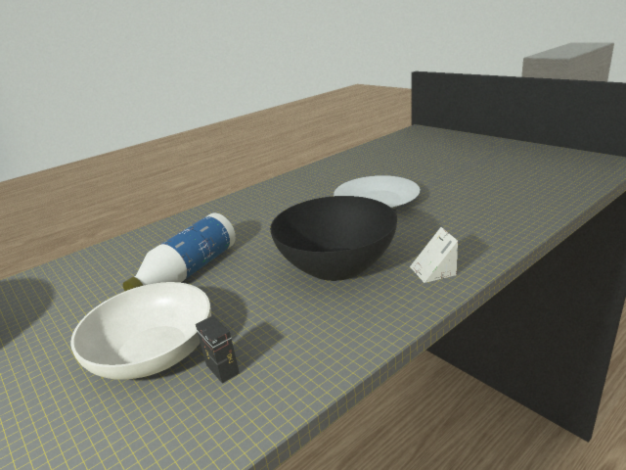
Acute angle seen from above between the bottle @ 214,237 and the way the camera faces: 34 degrees
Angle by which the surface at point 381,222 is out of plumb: 27 degrees
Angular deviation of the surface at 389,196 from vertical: 89 degrees
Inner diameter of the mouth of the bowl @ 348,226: 7 inches
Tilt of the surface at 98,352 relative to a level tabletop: 35 degrees
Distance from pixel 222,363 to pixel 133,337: 7 inches
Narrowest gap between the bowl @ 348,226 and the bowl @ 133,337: 5 inches
